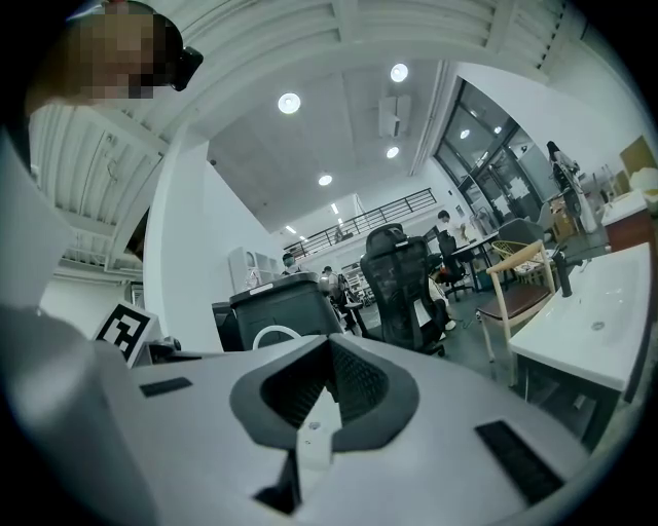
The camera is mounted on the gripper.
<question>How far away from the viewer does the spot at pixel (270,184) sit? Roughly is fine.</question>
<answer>5.7 metres</answer>
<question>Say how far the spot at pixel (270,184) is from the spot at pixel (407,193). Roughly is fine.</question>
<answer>5.7 metres</answer>
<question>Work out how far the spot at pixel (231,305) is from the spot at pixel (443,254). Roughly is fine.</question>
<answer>2.8 metres</answer>
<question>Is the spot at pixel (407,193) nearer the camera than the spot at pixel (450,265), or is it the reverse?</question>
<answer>the spot at pixel (450,265)</answer>
